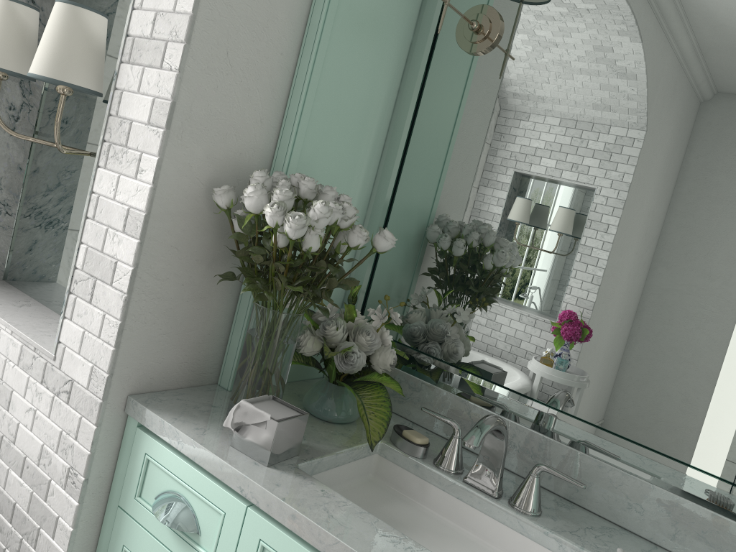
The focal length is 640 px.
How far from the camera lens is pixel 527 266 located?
1783 mm

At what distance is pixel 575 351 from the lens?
5.55 feet

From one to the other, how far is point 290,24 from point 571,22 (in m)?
0.77

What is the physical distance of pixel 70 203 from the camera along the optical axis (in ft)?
6.58

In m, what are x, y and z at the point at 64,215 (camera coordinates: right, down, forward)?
(-0.96, -0.11, 2.02)

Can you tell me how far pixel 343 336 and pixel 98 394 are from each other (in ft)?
2.05

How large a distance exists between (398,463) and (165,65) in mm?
1162

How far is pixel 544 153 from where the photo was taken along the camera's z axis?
1779 mm

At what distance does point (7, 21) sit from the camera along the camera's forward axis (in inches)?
70.6

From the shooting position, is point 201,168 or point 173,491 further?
point 201,168

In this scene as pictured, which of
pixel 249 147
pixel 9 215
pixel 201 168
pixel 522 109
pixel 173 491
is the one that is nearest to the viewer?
pixel 173 491

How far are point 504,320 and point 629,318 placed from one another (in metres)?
0.34

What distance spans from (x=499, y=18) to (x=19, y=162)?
1629 millimetres

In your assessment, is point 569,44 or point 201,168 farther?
point 569,44

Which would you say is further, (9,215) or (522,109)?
(9,215)

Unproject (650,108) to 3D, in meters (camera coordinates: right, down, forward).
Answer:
(0.72, -0.36, 1.63)

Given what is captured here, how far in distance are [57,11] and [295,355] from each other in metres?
1.09

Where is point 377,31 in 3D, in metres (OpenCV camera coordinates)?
(0.03, -0.65, 1.90)

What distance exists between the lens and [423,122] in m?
2.01

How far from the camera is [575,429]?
1.66m

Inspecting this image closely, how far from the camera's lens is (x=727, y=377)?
4.88ft

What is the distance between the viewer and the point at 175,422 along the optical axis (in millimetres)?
1511

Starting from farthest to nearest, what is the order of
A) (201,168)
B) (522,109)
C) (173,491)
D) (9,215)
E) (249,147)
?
(9,215) → (522,109) → (249,147) → (201,168) → (173,491)
